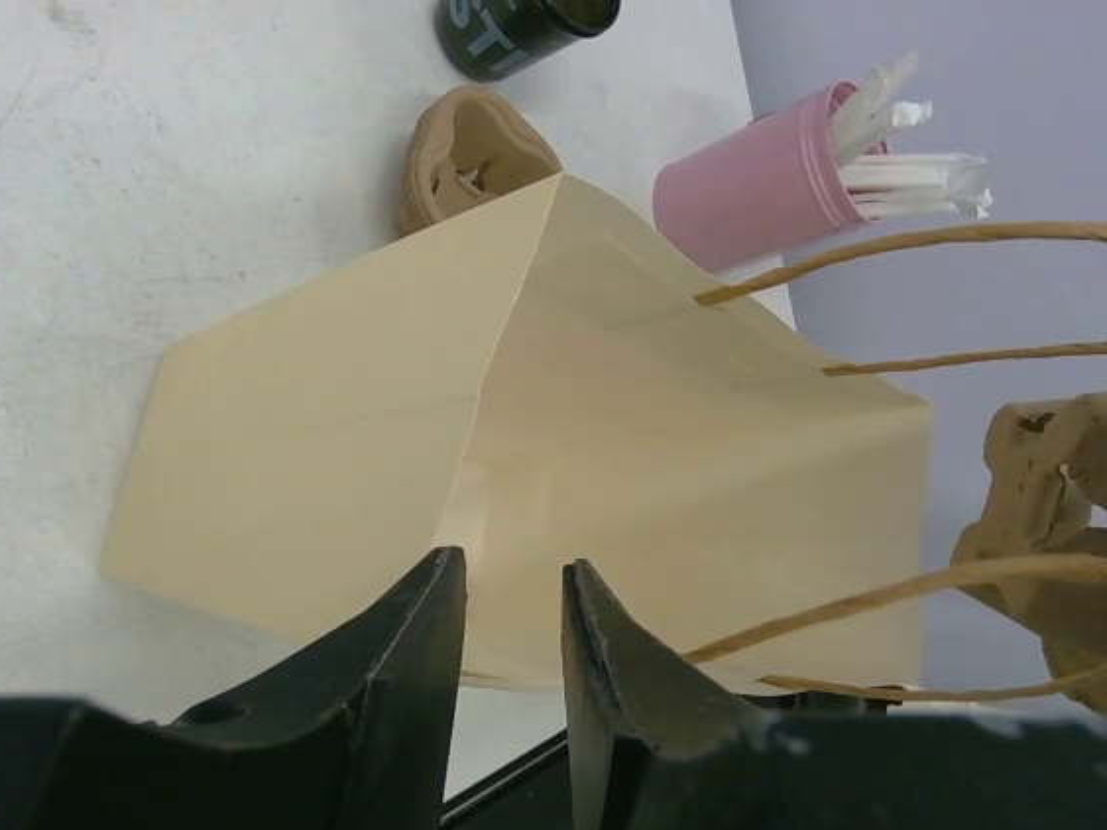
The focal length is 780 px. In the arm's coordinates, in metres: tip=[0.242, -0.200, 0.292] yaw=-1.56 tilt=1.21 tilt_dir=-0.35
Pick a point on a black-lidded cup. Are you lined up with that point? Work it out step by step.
Black-lidded cup: pixel (490, 38)
Where the gripper would land, going straight down: (252, 587)
Gap right in the picture ≈ 0.163 m
Gap up in the picture ≈ 0.349 m
Picture right, in the arm's axes = (cos(yaw), sin(yaw)) = (cos(-1.56), sin(-1.56)) = (0.011, -1.000)
Picture up, in the arm's axes = (-sin(yaw), cos(yaw)) = (1.000, 0.011)
Move = gap right · picture right + gap up · picture up = 0.163 · (0.011, -1.000) + 0.349 · (1.000, 0.011) = (0.351, -0.159) m
Goal = tip + move = (0.242, -0.200) + (0.351, -0.159) = (0.593, -0.359) m
Distance to move = √(0.351² + (-0.159)²) = 0.385 m
Lined up (within 0.02 m)? 0.385 ≥ 0.02, so no
